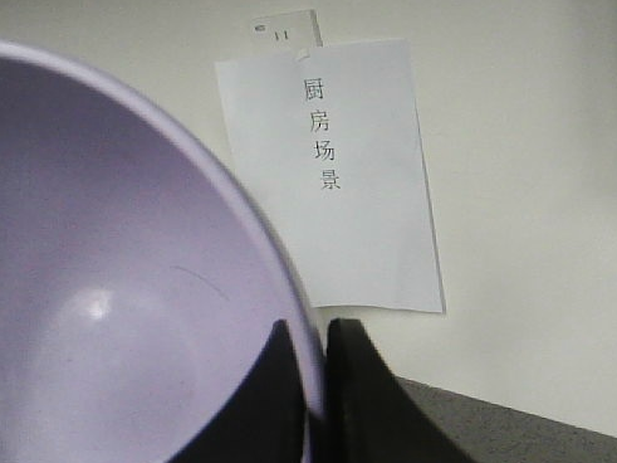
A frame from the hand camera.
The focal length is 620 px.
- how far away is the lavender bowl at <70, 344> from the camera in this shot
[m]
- About 0.162 m from the camera.
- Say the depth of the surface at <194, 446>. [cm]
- Maybe 7.6 cm.
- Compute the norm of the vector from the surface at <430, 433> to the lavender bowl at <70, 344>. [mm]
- roughly 111 mm
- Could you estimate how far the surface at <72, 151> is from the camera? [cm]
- About 14.0 cm from the camera.
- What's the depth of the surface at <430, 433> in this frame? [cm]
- I'd estimate 8.0 cm.
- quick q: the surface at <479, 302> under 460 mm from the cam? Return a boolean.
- false
